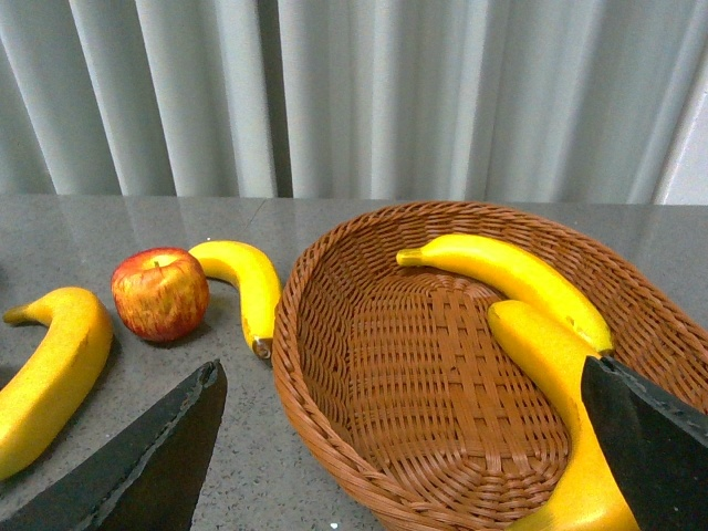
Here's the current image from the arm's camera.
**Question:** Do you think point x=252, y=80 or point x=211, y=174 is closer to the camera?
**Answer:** Point x=252, y=80

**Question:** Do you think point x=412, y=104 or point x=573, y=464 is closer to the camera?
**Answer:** Point x=573, y=464

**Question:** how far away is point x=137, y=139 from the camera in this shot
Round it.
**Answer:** 0.63 m

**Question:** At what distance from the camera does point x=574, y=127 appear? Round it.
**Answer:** 0.59 m

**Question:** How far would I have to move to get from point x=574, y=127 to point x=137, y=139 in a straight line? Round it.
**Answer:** 0.61 m

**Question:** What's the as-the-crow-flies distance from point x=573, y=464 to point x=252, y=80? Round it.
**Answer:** 0.54 m

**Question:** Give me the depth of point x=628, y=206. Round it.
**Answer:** 0.61 m

